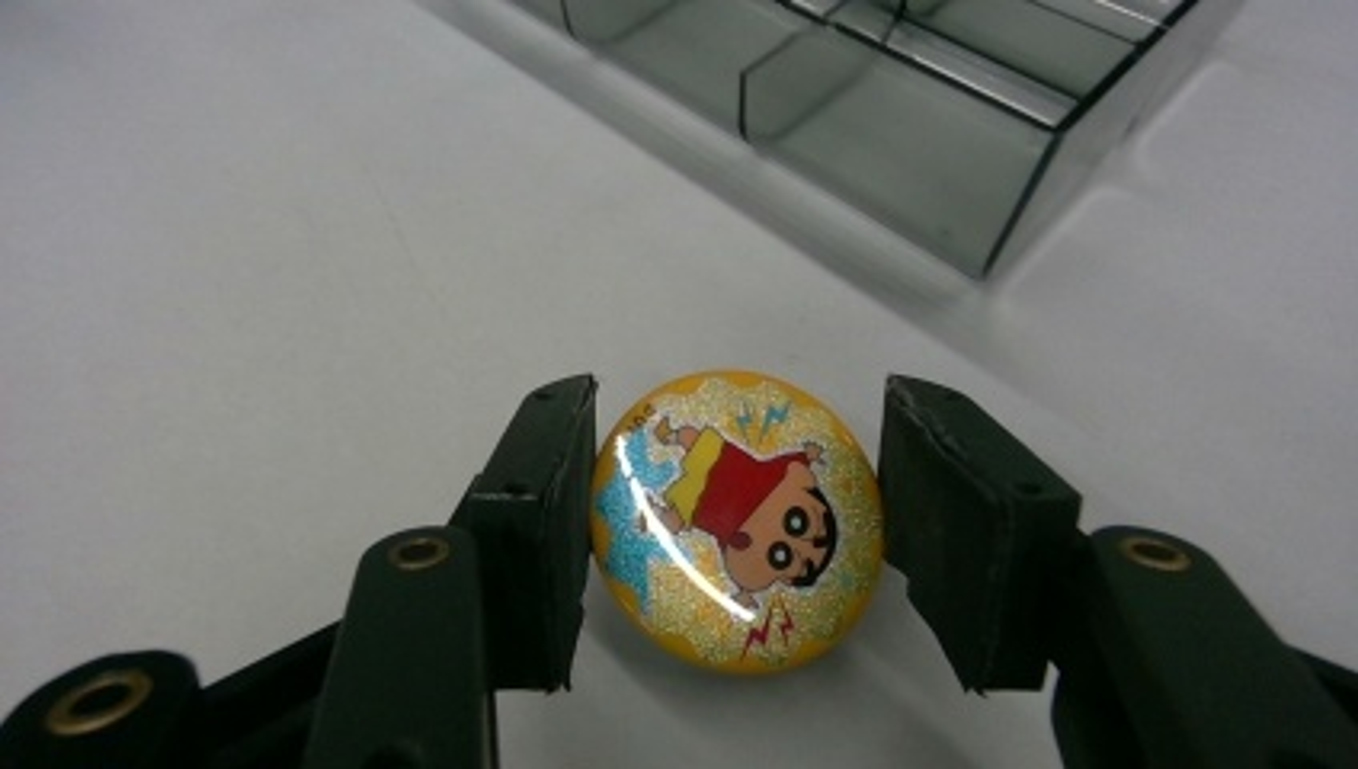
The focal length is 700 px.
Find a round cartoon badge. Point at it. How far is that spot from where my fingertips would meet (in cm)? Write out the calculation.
Where the fingertips would meet: at (732, 424), depth ≈ 11.2 cm
Round cartoon badge: at (738, 504), depth ≈ 8.6 cm
Ahead = object depth - fingertip depth = 8.6 - 11.2 = -2.6 cm
Right of the fingertips ≈ -0.1 cm
Down from the fingertips ≈ 0.8 cm
Distance = √(ahead² + right² + down²) = √((-2.6)² + (-0.1)² + 0.8²) = 2.7 cm
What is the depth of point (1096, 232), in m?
0.149
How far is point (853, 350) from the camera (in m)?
0.135
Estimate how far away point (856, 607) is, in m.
0.084
